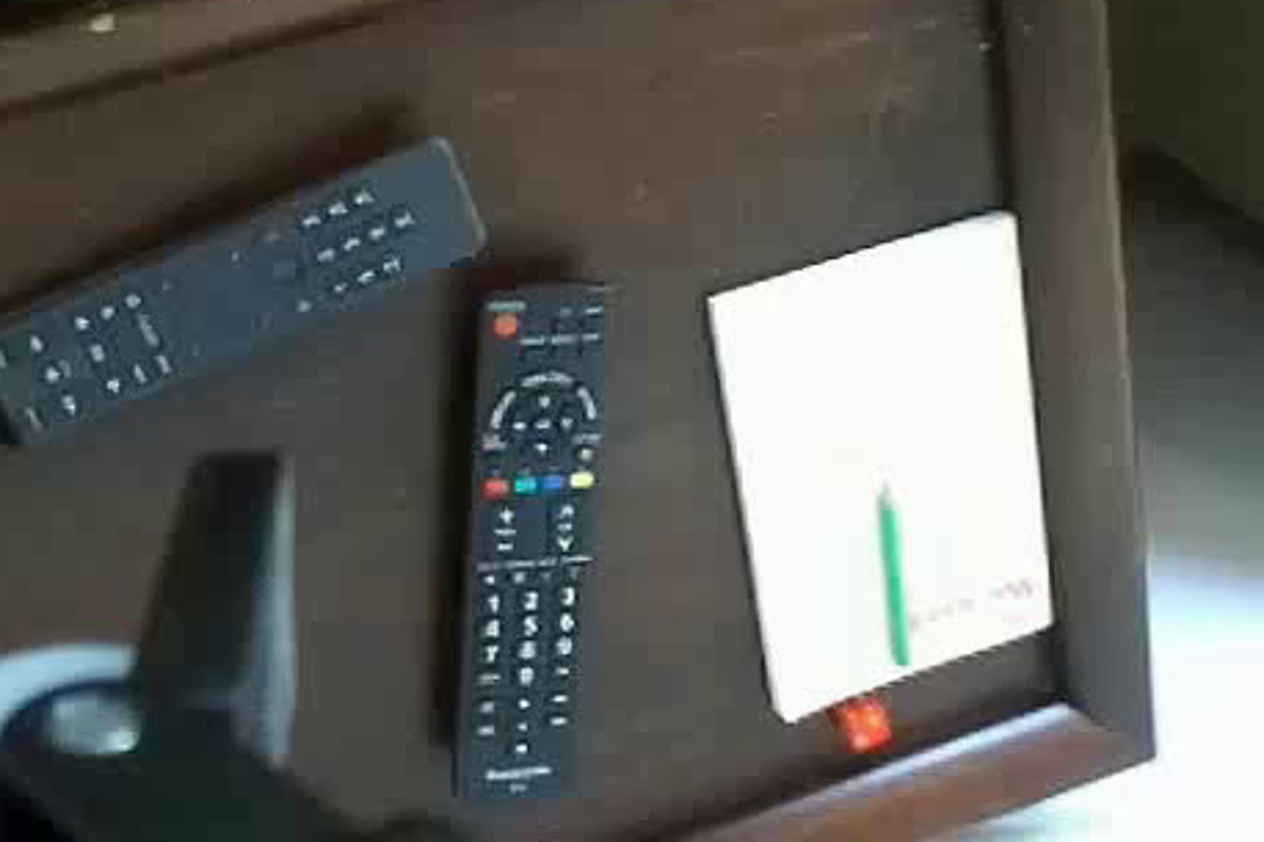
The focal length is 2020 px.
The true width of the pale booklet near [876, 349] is 12.4 cm.
